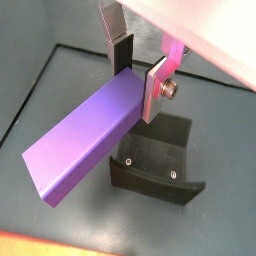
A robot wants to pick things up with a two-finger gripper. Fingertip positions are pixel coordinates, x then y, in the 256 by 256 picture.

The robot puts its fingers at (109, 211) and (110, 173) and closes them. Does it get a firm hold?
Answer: No

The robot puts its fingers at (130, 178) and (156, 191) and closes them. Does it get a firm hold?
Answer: No

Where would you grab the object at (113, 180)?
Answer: [[145, 209], [153, 166]]

